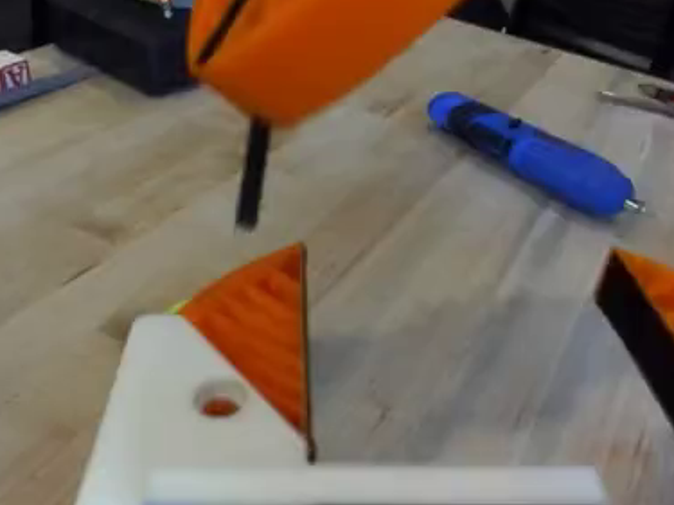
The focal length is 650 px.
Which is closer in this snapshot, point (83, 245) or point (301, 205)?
point (83, 245)

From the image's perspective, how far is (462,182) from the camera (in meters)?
0.58

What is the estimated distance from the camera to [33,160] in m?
0.51

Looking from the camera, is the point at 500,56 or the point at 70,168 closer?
the point at 70,168

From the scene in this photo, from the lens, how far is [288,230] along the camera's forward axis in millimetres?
487

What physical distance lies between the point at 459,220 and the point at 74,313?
0.992 feet

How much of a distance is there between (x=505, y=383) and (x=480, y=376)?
0.01m

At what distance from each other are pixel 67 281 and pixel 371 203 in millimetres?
242

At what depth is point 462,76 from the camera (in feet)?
2.60

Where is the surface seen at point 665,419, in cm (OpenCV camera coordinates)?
(19.1, 9.7, 39.4)

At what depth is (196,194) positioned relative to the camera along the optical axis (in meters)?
0.51

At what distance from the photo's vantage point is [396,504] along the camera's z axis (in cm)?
9.0

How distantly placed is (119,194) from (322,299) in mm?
186

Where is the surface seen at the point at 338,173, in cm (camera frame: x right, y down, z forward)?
(0.1, -6.9, 56.6)

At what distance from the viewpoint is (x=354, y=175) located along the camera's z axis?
1.860ft

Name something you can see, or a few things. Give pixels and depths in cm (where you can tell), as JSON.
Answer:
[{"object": "thin dark screw", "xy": [252, 193]}, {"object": "white holder", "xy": [164, 444], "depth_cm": 10.2}]

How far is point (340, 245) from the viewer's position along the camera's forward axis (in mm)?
483

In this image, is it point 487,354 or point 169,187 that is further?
point 169,187
